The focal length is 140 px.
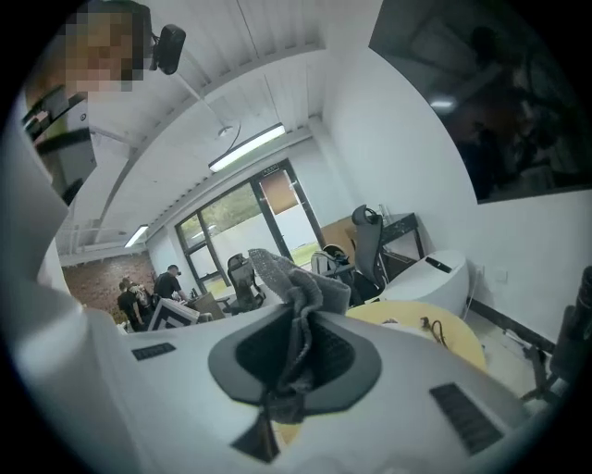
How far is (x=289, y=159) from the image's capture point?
2434 mm

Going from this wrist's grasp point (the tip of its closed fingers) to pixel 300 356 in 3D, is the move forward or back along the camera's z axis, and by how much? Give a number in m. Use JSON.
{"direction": "back", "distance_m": 0.024}

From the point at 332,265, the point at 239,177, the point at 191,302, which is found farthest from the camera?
the point at 239,177

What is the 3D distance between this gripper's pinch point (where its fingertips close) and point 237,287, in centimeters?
175.9

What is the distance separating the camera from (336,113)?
4.788ft

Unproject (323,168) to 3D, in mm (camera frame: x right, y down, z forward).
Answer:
(451, -1171, 2331)

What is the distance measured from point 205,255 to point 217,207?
1184 mm

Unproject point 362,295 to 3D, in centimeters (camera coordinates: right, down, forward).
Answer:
(51.1, 49.6, 100.0)

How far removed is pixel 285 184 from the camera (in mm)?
2659

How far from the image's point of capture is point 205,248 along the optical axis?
9.730ft

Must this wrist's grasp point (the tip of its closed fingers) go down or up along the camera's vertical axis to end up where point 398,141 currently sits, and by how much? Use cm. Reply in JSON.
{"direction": "up", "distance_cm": 80.0}

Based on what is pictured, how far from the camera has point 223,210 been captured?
9.294 feet

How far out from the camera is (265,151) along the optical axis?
7.497 ft

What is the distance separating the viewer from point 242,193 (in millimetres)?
2754

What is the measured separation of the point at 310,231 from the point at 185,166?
252.2 cm

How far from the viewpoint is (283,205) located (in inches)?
106.65

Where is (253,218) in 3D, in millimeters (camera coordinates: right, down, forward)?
(-909, -303, 2787)

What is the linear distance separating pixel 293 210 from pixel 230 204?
1382 millimetres

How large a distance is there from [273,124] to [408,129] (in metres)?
1.95

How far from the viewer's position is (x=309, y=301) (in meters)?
0.10

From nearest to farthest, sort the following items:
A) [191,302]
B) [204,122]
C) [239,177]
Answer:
[204,122]
[191,302]
[239,177]

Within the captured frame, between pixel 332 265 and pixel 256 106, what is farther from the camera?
pixel 256 106

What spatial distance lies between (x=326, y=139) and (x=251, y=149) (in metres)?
1.22

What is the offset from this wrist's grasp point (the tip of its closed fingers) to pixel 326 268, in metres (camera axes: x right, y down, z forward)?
(0.227, 0.209, 0.924)

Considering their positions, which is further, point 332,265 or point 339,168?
point 339,168

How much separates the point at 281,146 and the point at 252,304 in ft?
8.41

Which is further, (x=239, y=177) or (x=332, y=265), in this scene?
(x=239, y=177)
